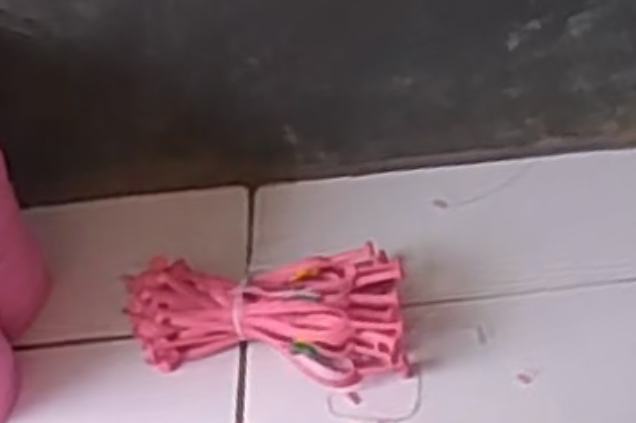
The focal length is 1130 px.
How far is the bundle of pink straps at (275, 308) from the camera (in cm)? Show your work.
Endpoints: (132, 332), (402, 310)
Actual size: about 20.1 cm
Apparent size = sqrt((402 - 132)^2 + (332 - 310)^2) = 271 px
Depth = focal length * actual size / apparent size = 1130 * 20.1 / 271 = 83.8 cm
